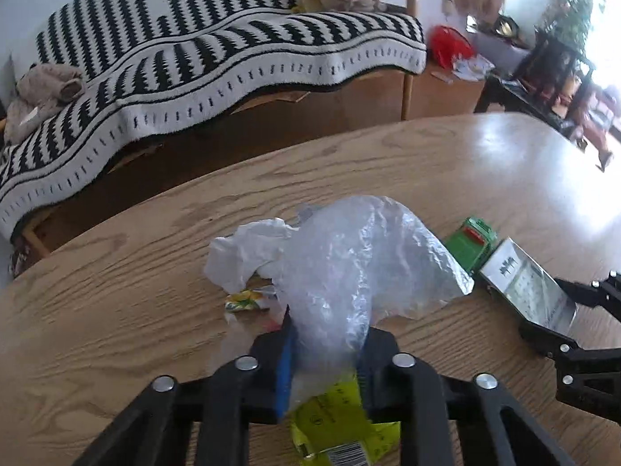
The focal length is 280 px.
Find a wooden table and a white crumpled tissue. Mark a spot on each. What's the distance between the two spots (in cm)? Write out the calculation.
Wooden table: pixel (119, 310), depth: about 19.4 cm
White crumpled tissue: pixel (244, 257), depth: about 19.1 cm
Offset across the image: about 13.7 cm
Depth offset = 19.4 - 19.1 = 0.3 cm
Total distance = sqrt(offset across the image^2 + depth offset^2) = sqrt(13.7^2 + 0.3^2) = 13.7 cm
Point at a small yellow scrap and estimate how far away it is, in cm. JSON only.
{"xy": [246, 301], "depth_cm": 19.1}
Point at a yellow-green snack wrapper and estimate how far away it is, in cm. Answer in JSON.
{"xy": [342, 440], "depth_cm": 10.7}
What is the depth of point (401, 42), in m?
0.750
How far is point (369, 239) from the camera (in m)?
0.113
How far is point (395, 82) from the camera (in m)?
1.514
